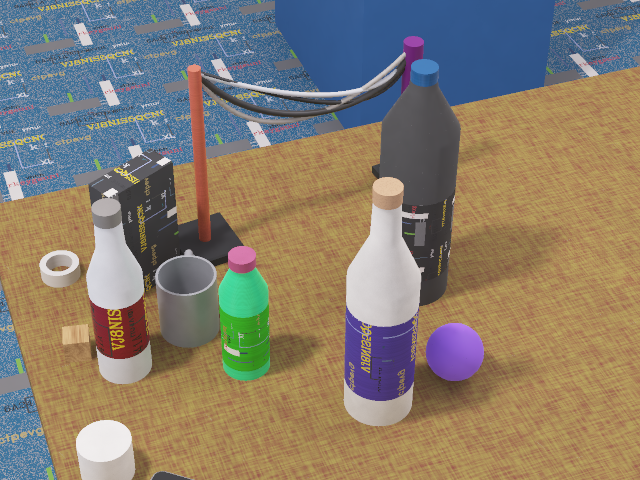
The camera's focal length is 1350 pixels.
depth from camera for the cylinder located at (105, 451)
No need to be exact.

5ft

depth from camera for the bottle located at (117, 300)
No need to be exact.

5ft

depth from camera for the roll of tape located at (60, 276)
No need to be exact.

5ft

Would a 0.4ft slot accommodate the bottle located at (117, 300) widthwise?

Yes

